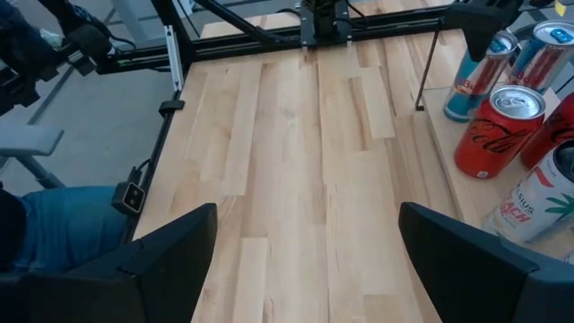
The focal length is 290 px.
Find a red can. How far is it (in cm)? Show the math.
Position in the image: (508, 117)
Endpoints: (463, 172), (531, 89)
Size in pixels = √((531 - 463)² + (172 - 89)²) = 107 px
Actual size ≈ 12.7 cm
Distance from the camera = focal length · actual size / size in pixels = 290 · 12.7 / 107 = 34.4 cm
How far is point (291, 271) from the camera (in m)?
0.426
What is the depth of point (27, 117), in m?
2.161
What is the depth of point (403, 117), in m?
0.553
